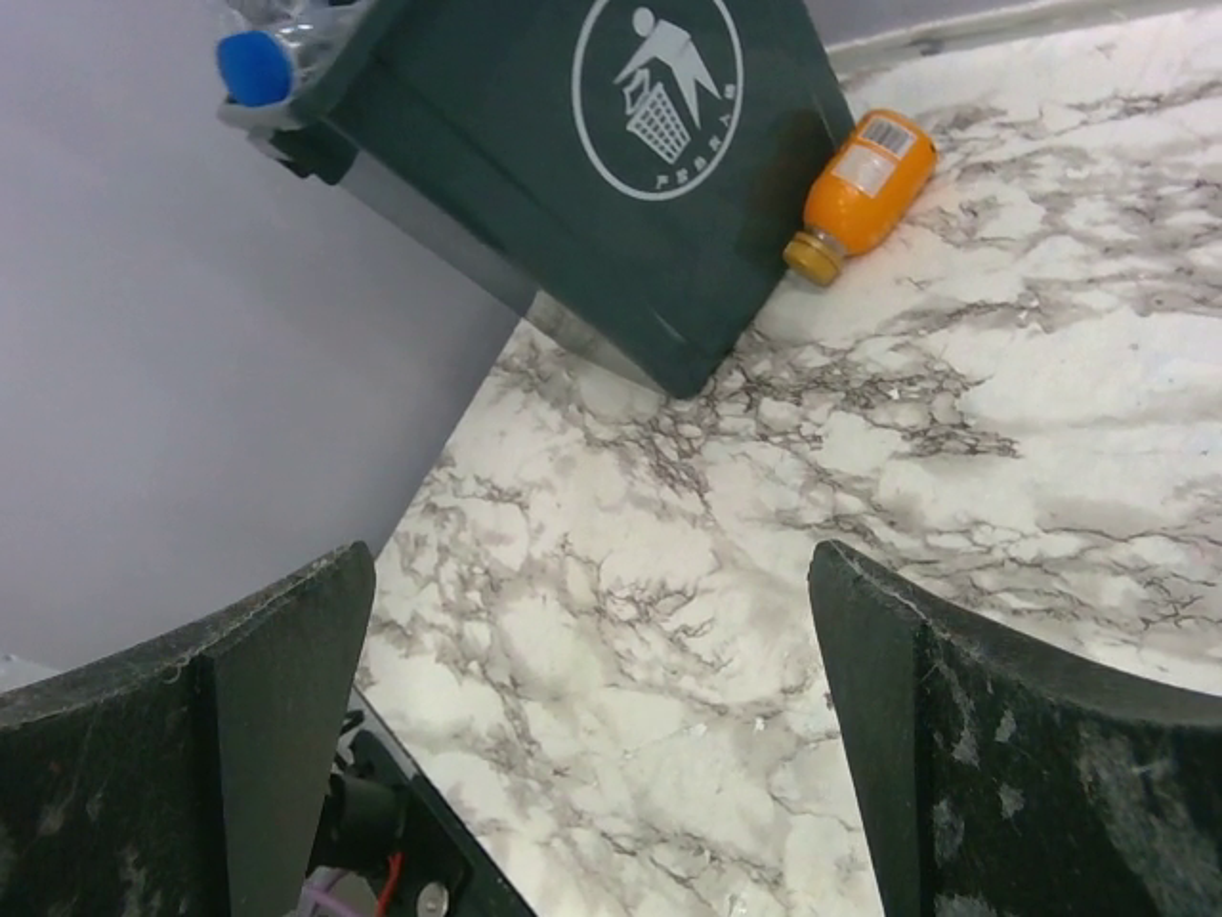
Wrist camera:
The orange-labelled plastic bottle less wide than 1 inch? no
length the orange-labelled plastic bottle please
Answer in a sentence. Taking its longest dimension, the orange-labelled plastic bottle measures about 4.7 inches.
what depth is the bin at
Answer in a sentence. From the viewpoint of this photo, the bin is 17.9 inches away.
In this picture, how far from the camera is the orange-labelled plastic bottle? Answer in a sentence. The orange-labelled plastic bottle is at a depth of 20.0 inches.
